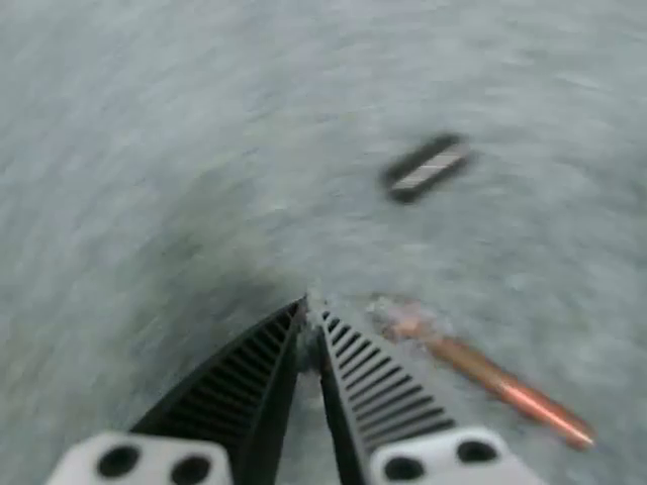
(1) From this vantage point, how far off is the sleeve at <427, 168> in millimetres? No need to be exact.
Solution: 197mm
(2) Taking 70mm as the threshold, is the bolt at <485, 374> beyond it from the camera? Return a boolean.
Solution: True
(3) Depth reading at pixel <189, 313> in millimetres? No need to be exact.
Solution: 200mm
